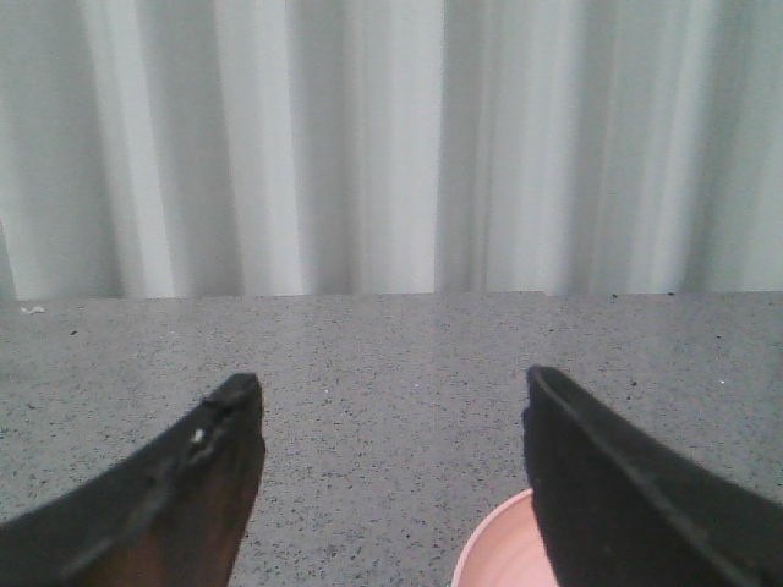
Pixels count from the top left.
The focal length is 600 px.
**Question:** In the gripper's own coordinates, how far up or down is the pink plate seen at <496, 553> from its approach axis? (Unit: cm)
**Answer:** Shift 18.2 cm down.

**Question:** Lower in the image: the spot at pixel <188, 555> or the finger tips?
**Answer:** In the image, the spot at pixel <188, 555> appears lower than the finger tips.

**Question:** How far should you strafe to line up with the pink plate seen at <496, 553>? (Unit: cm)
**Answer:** About 5.7 cm right, I think.

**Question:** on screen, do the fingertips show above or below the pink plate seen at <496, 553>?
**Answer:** In the image, the fingertips are above the pink plate seen at <496, 553>.

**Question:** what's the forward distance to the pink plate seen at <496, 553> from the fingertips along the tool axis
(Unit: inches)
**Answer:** 5.9 in from the fingertips.

